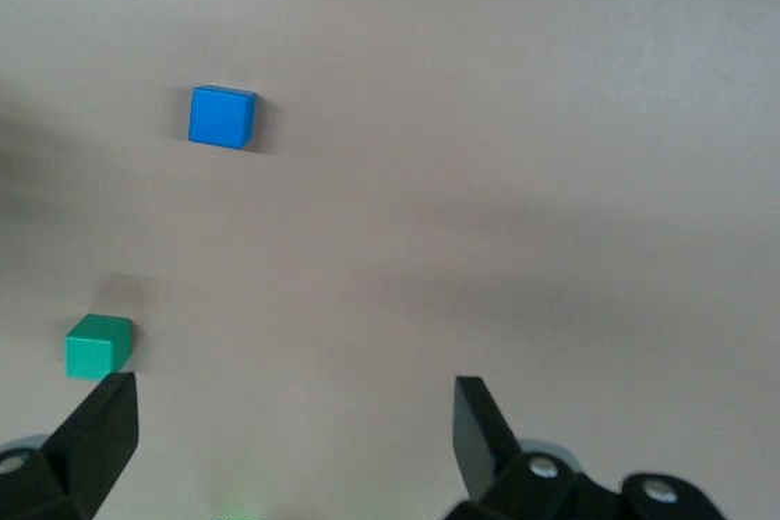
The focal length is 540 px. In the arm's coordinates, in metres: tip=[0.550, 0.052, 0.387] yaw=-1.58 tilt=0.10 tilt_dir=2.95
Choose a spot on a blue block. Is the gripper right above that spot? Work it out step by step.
Blue block: at (223, 110)
Where the gripper would land: (329, 167)
Offset right in the picture ≈ -0.093 m
Offset up in the picture ≈ 0.062 m
Picture right, in the arm's axes = (cos(yaw), sin(yaw)) = (cos(-1.58), sin(-1.58)) = (-0.009, -1.000)
Picture up, in the arm's axes = (-sin(yaw), cos(yaw)) = (1.000, -0.009)
Move = offset right × picture right + offset up × picture up = -0.093 × (-0.009, -1.000) + 0.062 × (1.000, -0.009) = (0.063, 0.092) m
Goal = tip + move = (0.550, 0.052) + (0.063, 0.092) = (0.613, 0.144) m
Distance to move = √(0.063² + 0.092²) = 0.112 m
Lined up (within 0.02 m)? 0.112 ≥ 0.02, so no
